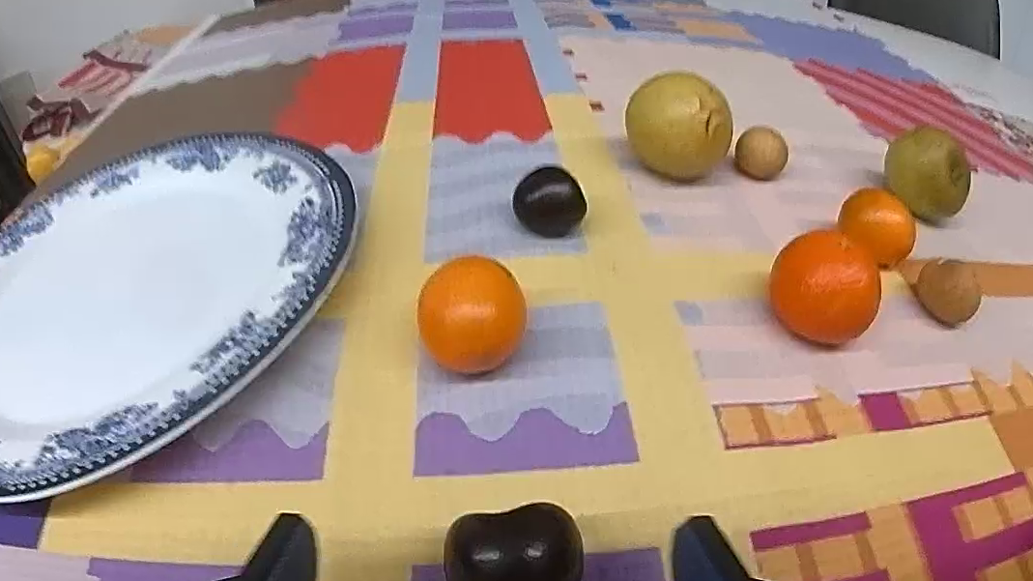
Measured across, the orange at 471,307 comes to 0.03 metres.
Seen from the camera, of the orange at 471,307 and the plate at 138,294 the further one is the plate.
